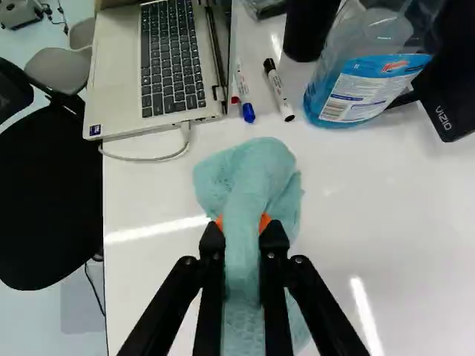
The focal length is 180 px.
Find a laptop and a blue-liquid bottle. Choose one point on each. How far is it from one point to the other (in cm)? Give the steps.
Laptop: pixel (160, 63), depth ≈ 30.7 cm
Blue-liquid bottle: pixel (378, 47), depth ≈ 15.8 cm
Difference across the image ≈ 28.3 cm
Depth difference = 30.7 − 15.8 = 14.9 cm
Straight-line distance = √(difference across the image² + depth difference²) = √(28.3² + 14.9²) = 32.0 cm
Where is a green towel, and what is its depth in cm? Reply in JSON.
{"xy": [249, 179], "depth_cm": 13.7}
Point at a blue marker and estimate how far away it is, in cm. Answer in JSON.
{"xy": [243, 89], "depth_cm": 28.5}
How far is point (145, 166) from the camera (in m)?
0.269
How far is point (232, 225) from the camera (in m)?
0.117
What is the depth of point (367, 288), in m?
0.214
